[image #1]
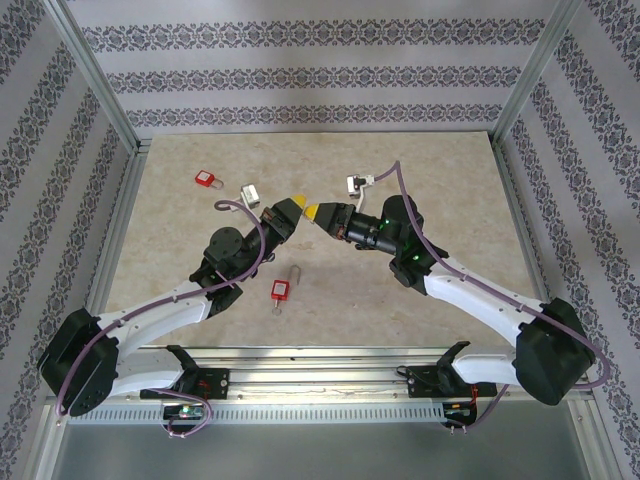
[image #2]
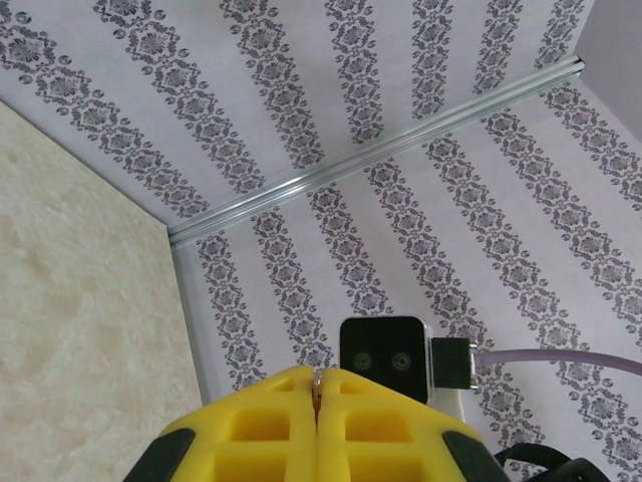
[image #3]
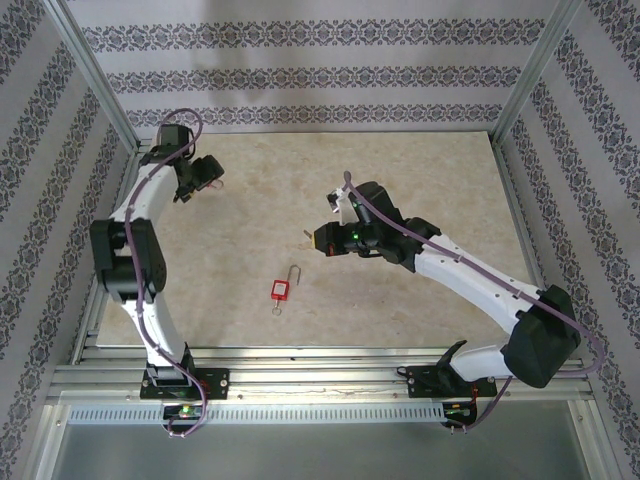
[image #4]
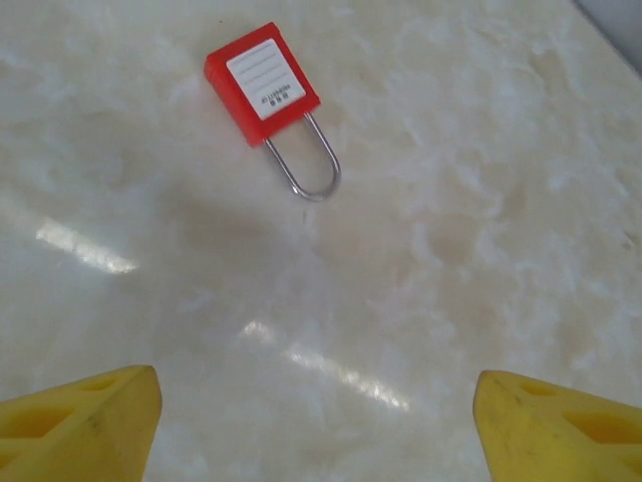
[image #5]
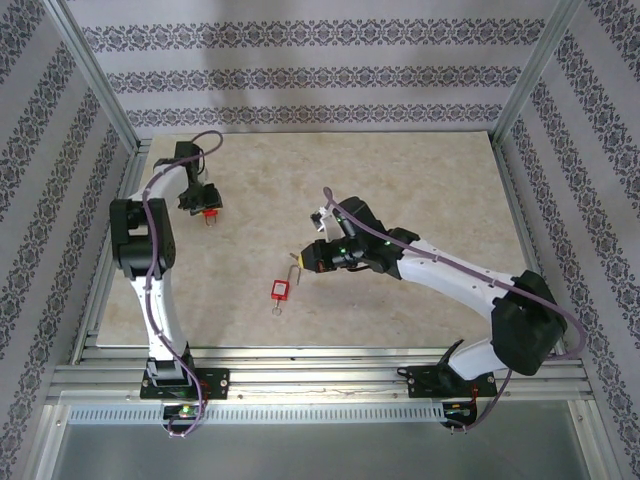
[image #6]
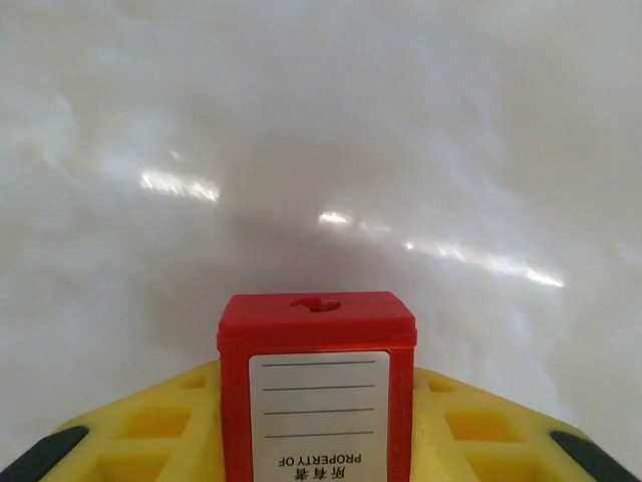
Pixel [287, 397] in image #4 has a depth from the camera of 21.7cm.
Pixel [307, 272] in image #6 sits 10.4cm from the camera.
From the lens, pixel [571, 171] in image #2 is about 75.8cm away.
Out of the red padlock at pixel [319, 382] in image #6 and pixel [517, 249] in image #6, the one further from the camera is pixel [517, 249] in image #6.
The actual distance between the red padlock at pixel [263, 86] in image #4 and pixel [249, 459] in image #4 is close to 19.3cm.
